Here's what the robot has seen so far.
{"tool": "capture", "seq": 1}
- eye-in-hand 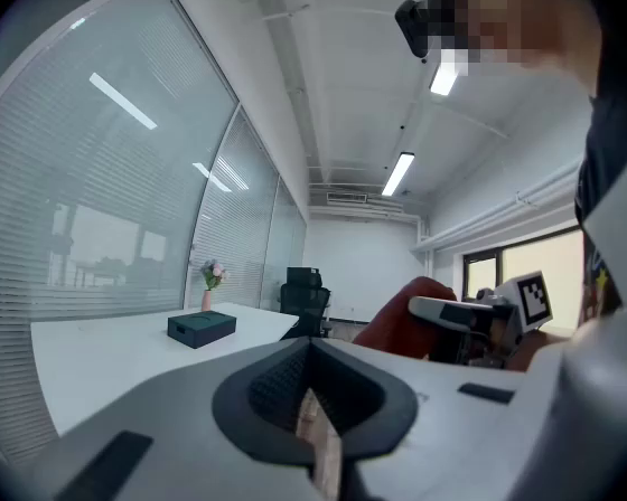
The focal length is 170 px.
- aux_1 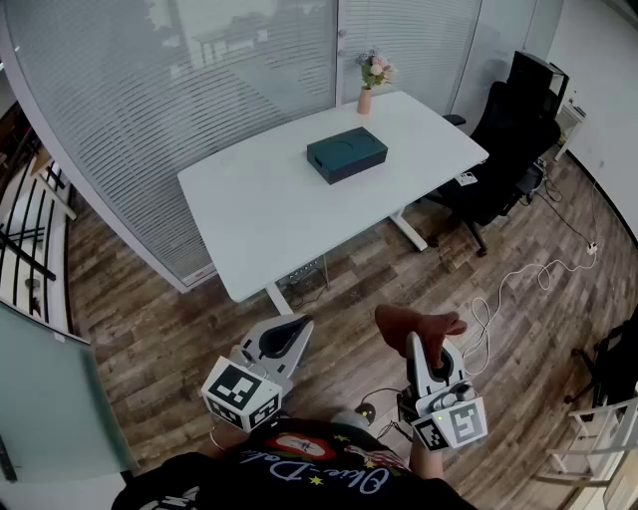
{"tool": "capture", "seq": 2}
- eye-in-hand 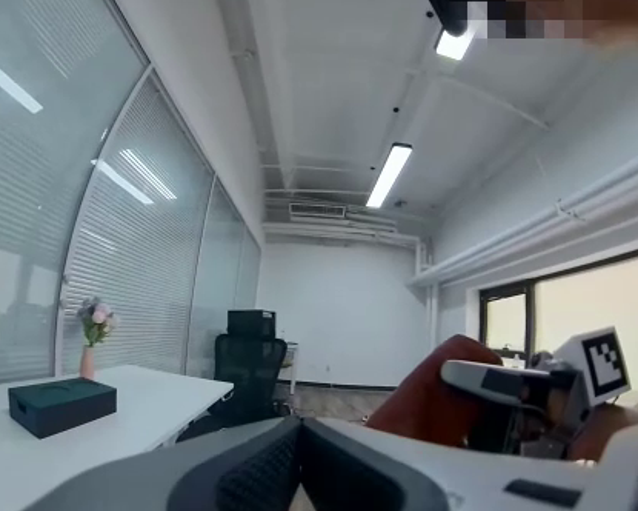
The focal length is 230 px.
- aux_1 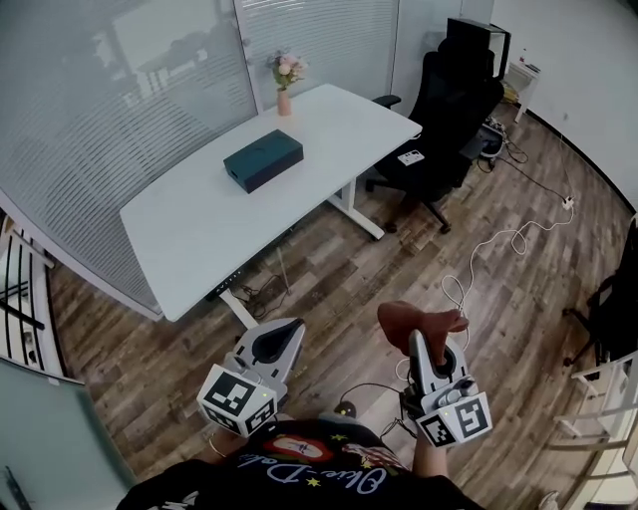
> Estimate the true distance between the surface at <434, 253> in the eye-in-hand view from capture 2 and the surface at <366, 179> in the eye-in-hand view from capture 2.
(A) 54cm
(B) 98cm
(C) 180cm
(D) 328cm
C
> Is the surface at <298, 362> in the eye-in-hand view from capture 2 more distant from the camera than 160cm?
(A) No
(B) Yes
B
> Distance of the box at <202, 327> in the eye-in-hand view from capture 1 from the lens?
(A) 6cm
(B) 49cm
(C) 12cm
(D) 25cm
B
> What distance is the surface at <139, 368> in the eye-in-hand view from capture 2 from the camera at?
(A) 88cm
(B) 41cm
A
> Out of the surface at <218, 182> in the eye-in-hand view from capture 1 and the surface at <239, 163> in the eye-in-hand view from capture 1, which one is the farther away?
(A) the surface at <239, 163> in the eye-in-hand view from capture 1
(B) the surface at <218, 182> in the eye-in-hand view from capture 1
A
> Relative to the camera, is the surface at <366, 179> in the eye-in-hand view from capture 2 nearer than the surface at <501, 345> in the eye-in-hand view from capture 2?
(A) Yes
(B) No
B
